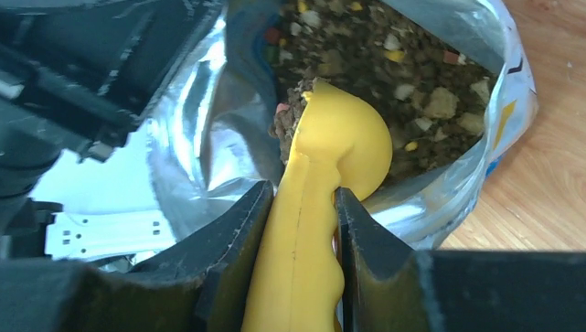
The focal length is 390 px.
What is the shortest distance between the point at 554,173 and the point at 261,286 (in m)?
0.274

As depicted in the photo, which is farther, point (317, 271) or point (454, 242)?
point (454, 242)

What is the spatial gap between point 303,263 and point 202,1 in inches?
5.84

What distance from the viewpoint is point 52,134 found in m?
0.191

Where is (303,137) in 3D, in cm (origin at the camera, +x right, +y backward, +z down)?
(0.5, -16.9, -1.2)

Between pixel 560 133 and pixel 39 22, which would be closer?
pixel 39 22

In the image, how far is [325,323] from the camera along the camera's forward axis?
8.8 centimetres

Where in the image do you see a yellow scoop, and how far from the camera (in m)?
(324,155), 0.159 m

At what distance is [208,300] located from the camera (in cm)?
6.5

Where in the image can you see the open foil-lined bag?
(210,137)

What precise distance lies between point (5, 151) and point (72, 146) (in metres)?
0.042

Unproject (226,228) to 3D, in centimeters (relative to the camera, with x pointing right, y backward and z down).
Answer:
(-1.6, -10.1, 1.5)

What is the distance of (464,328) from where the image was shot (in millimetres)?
30

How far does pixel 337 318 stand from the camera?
9.2 centimetres

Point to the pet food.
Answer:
(393, 73)

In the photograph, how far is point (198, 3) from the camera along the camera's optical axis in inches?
7.59

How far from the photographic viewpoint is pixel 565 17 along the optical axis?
10.66 inches

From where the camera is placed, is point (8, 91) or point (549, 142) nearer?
point (8, 91)

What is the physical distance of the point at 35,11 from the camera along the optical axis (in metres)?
0.173

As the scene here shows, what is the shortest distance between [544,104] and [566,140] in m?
0.032
